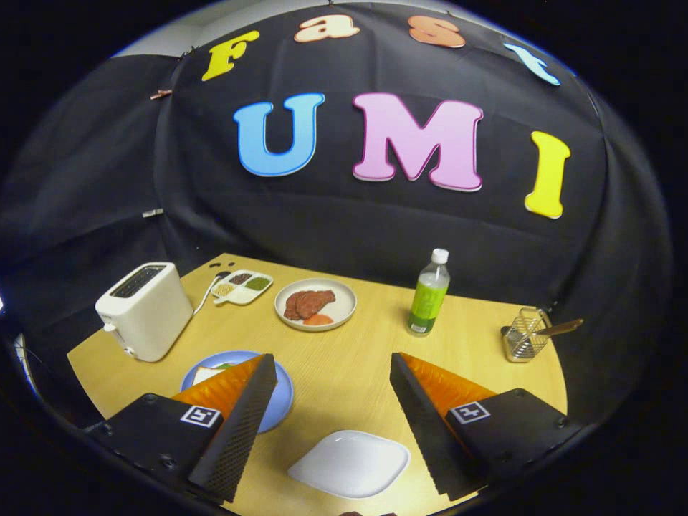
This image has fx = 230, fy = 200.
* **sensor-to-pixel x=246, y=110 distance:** 59.6 centimetres.
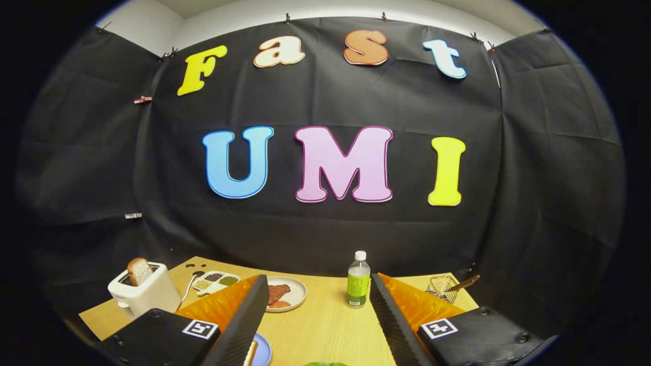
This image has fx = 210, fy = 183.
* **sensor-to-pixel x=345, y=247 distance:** 77.7 centimetres.
